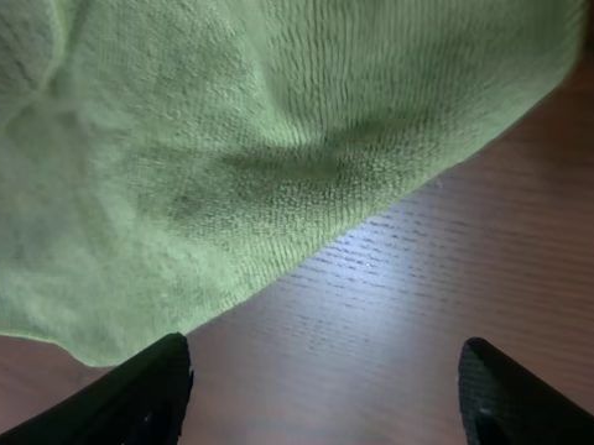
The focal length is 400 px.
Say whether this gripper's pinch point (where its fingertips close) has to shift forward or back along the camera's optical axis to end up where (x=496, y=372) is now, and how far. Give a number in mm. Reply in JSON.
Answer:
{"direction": "back", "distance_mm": 21}

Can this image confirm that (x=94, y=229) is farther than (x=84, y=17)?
Yes

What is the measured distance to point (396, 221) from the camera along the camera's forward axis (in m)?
0.142

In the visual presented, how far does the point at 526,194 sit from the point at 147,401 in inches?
4.64

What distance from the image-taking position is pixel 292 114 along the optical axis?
0.130 meters

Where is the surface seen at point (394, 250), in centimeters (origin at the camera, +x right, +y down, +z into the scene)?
(3.6, 1.0, 14.8)

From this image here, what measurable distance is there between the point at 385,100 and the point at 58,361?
0.268m

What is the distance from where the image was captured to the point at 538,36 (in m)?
0.095

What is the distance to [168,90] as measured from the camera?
146 mm

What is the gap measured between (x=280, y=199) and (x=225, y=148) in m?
0.028

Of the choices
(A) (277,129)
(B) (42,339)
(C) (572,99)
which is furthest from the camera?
(B) (42,339)

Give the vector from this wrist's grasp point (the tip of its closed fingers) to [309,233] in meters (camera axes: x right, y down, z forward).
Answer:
(-0.001, -0.031, 0.045)

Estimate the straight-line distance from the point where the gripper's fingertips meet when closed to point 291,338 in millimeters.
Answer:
96

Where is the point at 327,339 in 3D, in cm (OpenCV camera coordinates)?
(1.4, 5.3, 18.1)

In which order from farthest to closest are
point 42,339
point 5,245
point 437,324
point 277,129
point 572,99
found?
point 42,339, point 5,245, point 437,324, point 277,129, point 572,99

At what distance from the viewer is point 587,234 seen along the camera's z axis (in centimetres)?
12.1

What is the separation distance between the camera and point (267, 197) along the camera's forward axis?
14.3 cm

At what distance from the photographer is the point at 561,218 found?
122 millimetres

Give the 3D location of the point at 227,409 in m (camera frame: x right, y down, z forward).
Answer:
(-0.040, 0.108, 0.235)

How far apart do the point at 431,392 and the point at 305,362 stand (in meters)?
0.059

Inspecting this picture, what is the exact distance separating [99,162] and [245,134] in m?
0.073

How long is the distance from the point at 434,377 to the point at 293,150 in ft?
0.379

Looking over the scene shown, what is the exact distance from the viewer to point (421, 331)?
16.1cm

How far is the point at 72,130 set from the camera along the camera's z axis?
0.171m

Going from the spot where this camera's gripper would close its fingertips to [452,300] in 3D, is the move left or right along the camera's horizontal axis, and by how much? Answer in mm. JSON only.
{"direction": "right", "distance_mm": 53}

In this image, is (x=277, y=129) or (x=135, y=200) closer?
(x=277, y=129)

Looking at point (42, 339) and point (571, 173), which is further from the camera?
point (42, 339)
